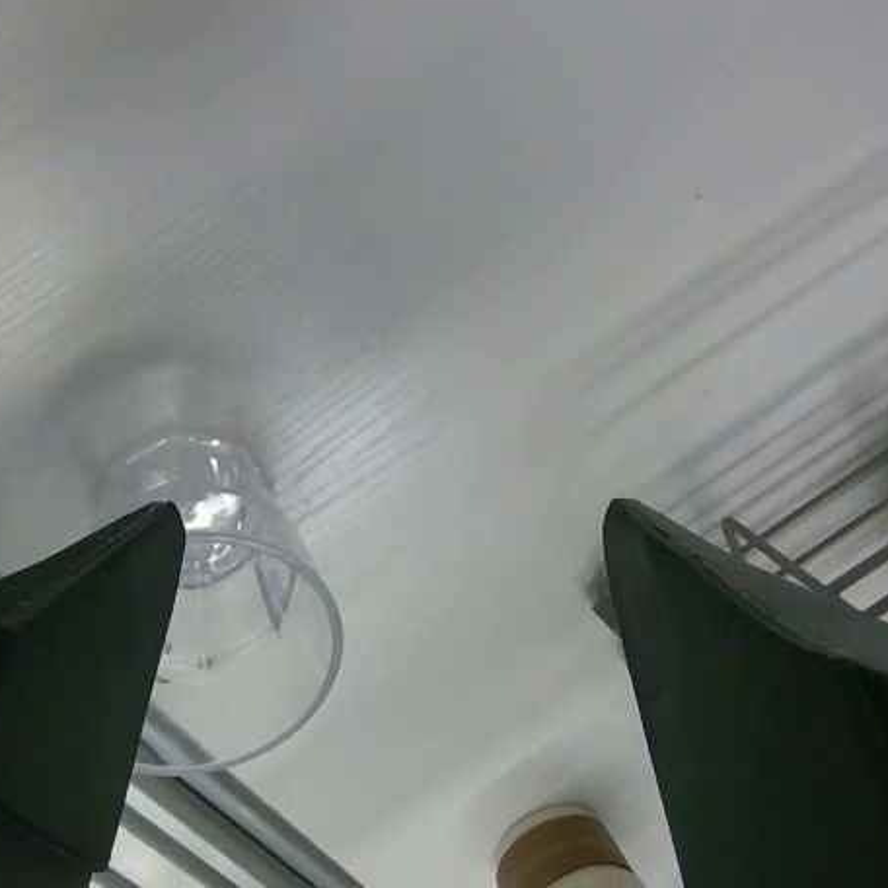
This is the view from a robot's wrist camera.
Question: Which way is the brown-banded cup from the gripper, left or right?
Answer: right

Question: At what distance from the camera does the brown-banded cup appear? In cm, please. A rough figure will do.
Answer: 38 cm

